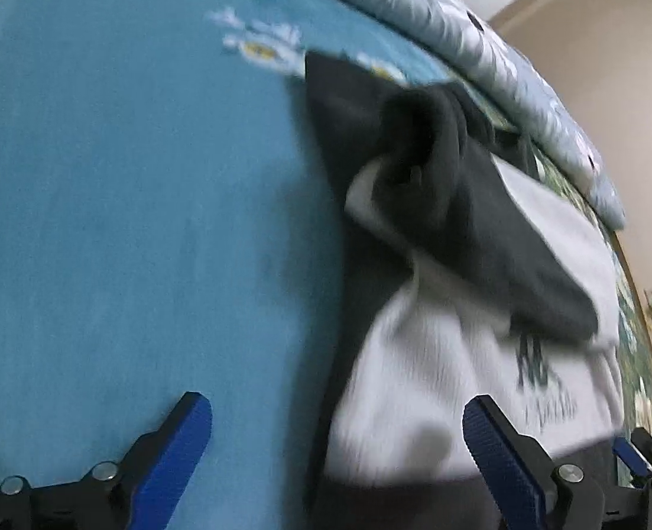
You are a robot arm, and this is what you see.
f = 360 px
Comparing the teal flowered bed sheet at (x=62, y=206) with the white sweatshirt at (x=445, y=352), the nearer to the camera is the teal flowered bed sheet.
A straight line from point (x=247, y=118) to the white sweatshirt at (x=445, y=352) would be 6.1 inches long.
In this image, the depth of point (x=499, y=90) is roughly 19.7 inches.
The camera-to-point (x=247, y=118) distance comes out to 7.3 inches.
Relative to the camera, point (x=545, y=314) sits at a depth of 7.5 inches.
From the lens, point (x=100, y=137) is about 5.1 inches away.
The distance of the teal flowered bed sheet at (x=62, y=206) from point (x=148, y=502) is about 4.2 inches.
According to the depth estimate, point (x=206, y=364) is 4.6 inches from the camera.
